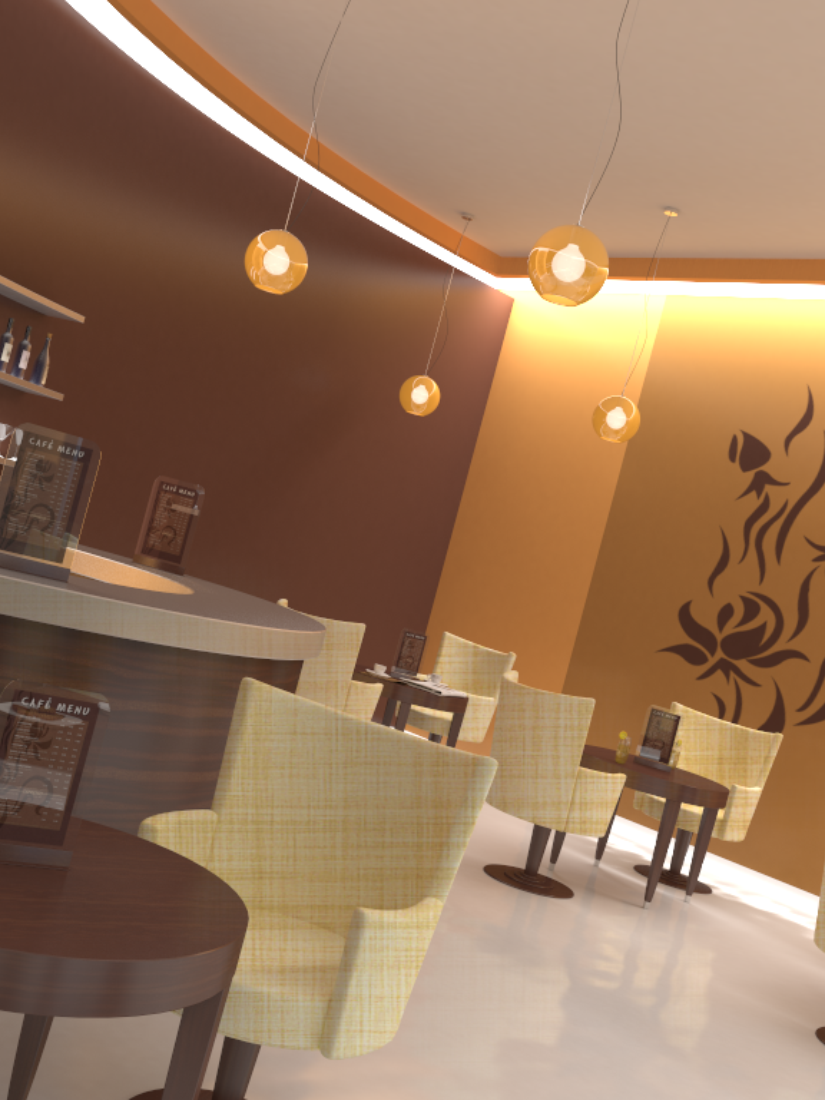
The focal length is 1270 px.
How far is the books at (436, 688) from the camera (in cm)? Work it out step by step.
Endpoints: (398, 679), (467, 695)
Actual span ≈ 45.2 cm
Span in pixels = √((467 − 398)² + (695 − 679)²) = 71 px
Depth = focal length × actual span / span in pixels = 1270 × 45.2 / 71 = 808.5 cm
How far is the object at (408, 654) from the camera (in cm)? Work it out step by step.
Endpoints: (414, 632), (402, 678)
Actual span ≈ 31.8 cm
Span in pixels = √((414 − 402)² + (678 − 632)²) = 48 px
Depth = focal length × actual span / span in pixels = 1270 × 31.8 / 48 = 841.4 cm
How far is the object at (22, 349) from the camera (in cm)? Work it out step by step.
Endpoints: (30, 327), (16, 377)
Actual span ≈ 28.2 cm
Span in pixels = √((30 − 16)² + (377 − 327)²) = 52 px
Depth = focal length × actual span / span in pixels = 1270 × 28.2 / 52 = 688.7 cm
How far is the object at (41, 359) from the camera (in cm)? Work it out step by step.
Endpoints: (51, 333), (32, 382)
Actual span ≈ 29.1 cm
Span in pixels = √((51 − 32)² + (382 − 333)²) = 53 px
Depth = focal length × actual span / span in pixels = 1270 × 29.1 / 53 = 697.3 cm
